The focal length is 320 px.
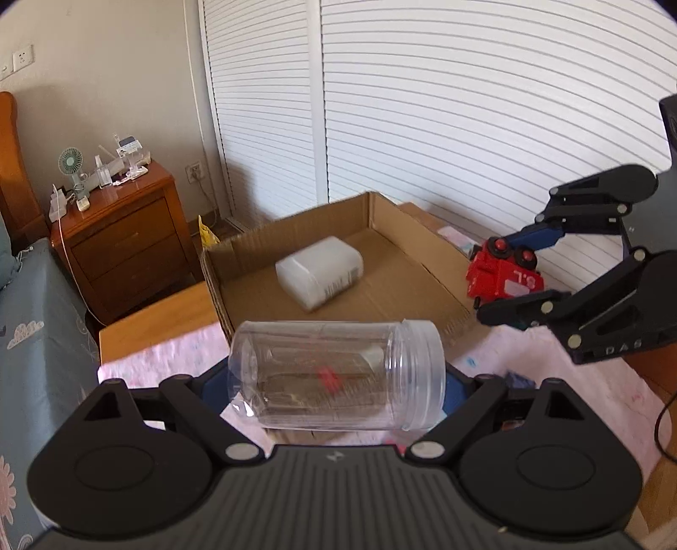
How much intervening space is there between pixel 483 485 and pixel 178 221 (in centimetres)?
115.6

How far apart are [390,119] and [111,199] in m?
0.87

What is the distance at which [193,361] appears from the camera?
320 mm

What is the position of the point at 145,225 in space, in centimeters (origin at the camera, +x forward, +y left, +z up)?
(91.5, 63.7, 19.8)

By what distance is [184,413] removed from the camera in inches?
2.76

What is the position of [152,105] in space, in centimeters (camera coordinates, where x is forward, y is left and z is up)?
(100.7, 76.9, 75.2)

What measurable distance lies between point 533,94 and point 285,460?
539mm

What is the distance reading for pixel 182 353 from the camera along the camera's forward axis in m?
0.33

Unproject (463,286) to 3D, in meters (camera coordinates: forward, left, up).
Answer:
(0.334, -0.144, -0.003)

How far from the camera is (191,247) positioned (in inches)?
43.42

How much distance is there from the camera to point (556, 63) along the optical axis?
0.940 feet

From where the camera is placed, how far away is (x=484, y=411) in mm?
71

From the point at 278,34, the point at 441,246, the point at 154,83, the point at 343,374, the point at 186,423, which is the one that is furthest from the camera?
the point at 154,83

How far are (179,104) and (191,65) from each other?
0.611 ft

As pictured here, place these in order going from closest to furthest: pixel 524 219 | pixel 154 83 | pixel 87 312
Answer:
pixel 524 219 → pixel 87 312 → pixel 154 83

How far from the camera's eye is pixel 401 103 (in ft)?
1.77

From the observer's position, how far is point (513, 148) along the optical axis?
428 millimetres

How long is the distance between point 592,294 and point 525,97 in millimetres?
420

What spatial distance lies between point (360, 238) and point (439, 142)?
0.27 metres

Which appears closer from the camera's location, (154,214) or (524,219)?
(524,219)

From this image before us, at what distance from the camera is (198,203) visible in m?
1.43

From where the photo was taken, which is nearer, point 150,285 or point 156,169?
point 156,169

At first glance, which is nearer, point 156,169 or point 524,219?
point 524,219
